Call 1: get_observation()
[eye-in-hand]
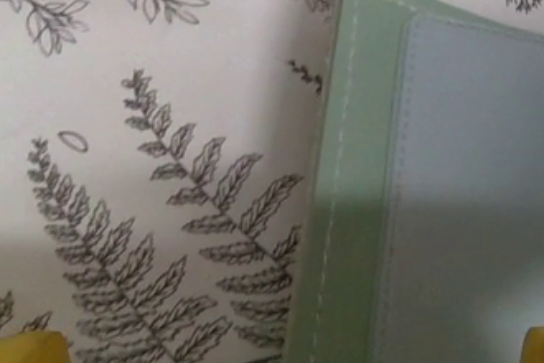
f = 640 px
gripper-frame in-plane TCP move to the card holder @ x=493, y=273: 0.034 metres right, 0.001 metres up.
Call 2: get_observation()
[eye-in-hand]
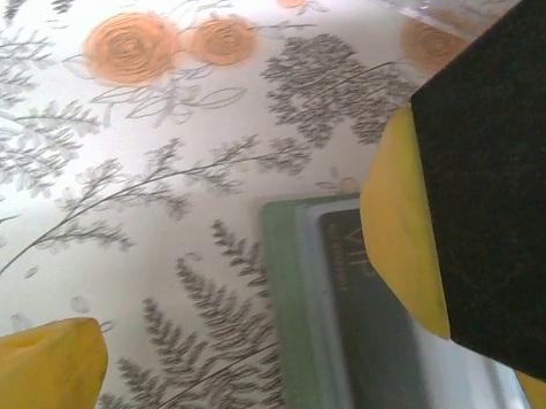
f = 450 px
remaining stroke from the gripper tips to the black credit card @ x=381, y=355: 0.043 metres.
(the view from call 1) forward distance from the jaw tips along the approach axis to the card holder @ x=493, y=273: 0.018 metres.
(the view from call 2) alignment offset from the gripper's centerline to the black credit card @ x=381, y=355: 0.020 metres right, 0.054 metres down.
